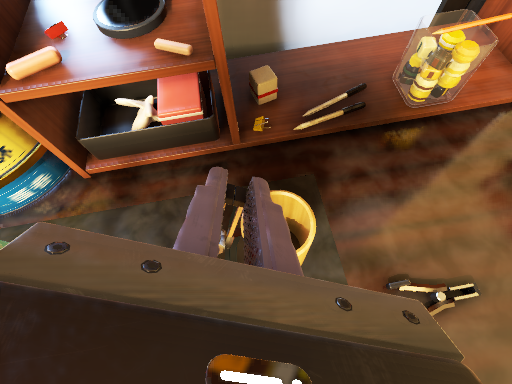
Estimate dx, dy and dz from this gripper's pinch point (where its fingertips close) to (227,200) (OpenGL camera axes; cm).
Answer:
(-0.5, -0.8, 0.7)

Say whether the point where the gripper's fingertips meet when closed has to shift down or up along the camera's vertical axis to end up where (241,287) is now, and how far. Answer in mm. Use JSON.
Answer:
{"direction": "down", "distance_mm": 26}

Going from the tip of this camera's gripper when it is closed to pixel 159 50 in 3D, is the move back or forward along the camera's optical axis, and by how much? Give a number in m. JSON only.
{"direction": "forward", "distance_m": 0.154}

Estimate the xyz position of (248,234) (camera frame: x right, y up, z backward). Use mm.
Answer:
(-4, -21, -138)

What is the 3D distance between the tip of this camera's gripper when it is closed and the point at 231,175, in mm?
293

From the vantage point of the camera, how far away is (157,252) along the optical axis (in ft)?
0.23

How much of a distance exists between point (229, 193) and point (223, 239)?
4.8cm

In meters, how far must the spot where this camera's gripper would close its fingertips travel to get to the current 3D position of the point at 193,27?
0.28

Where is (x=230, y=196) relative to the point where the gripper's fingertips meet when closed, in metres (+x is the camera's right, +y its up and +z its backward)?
(-0.003, -0.005, 0.006)

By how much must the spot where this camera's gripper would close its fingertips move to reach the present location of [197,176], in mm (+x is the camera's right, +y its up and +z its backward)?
(-89, 25, -294)

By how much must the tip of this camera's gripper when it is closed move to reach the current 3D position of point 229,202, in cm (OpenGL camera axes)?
(-0.4, -0.9, 0.6)

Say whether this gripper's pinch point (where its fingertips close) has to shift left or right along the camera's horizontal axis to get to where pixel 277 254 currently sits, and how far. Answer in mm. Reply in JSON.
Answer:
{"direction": "right", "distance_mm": 22}

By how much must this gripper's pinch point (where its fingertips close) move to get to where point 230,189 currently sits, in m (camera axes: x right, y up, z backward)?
(-0.003, -0.001, 0.001)

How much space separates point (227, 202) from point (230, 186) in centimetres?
1.3

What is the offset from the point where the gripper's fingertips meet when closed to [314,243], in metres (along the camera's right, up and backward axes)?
(0.102, -0.080, -0.229)

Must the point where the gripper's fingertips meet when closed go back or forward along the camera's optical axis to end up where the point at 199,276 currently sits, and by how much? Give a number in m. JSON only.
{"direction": "back", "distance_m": 0.119}

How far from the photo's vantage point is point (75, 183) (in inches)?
19.13

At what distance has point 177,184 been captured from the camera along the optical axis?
474 mm

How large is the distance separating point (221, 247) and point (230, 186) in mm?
50

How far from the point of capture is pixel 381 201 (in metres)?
0.44
